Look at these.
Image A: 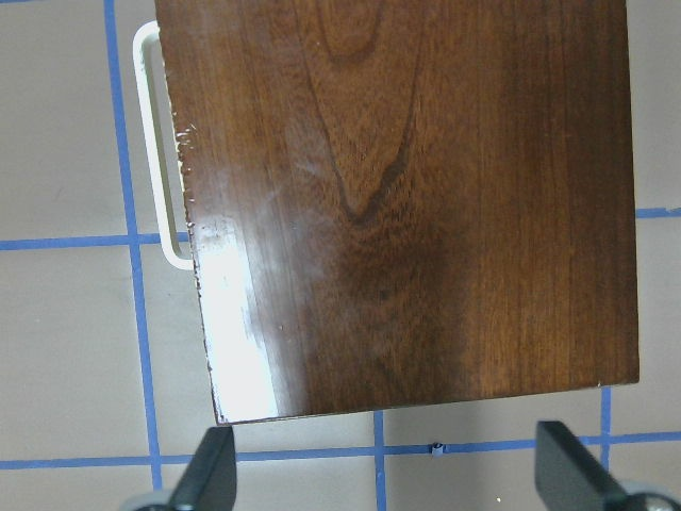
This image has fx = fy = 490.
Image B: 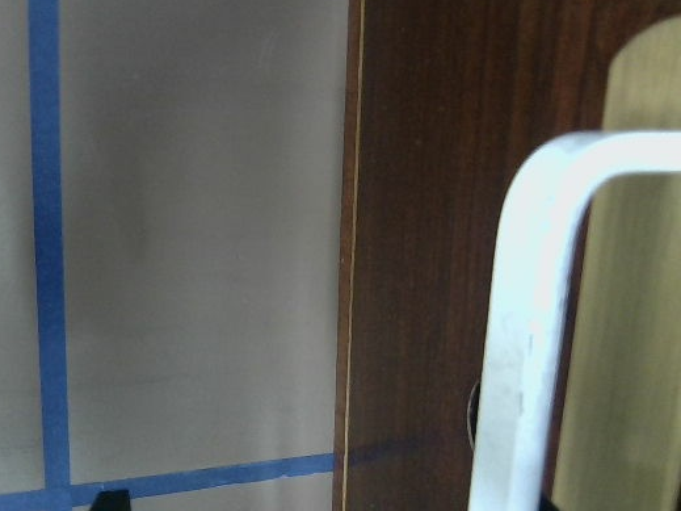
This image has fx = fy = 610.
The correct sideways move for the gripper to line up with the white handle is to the right.
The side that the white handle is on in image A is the left.
